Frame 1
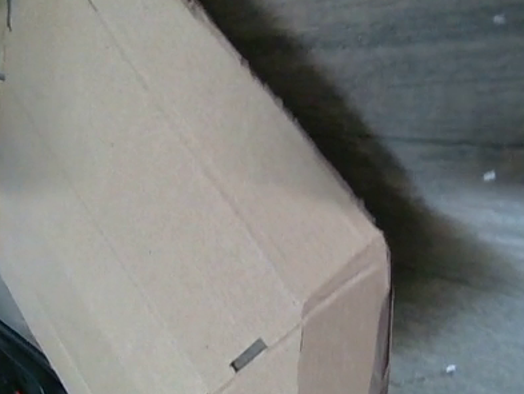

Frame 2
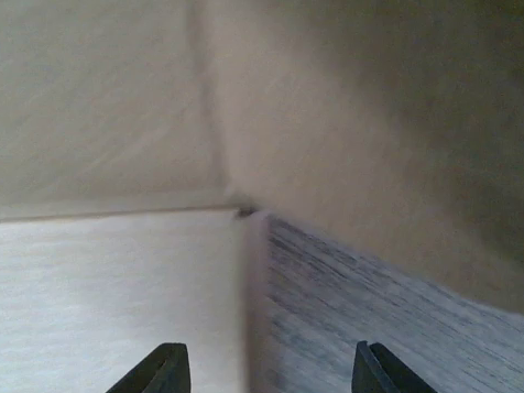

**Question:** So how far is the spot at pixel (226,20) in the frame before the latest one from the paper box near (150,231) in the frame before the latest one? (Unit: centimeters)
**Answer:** 9.4 centimeters

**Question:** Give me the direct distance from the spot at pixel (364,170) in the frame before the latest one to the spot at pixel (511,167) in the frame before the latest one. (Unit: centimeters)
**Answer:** 3.5 centimeters

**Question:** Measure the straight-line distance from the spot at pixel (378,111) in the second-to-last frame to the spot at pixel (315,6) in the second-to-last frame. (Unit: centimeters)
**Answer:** 2.7 centimeters

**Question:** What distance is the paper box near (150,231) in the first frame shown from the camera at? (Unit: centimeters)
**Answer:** 20.5 centimeters

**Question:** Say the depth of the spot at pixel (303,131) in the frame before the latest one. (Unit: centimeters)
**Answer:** 12.8 centimeters

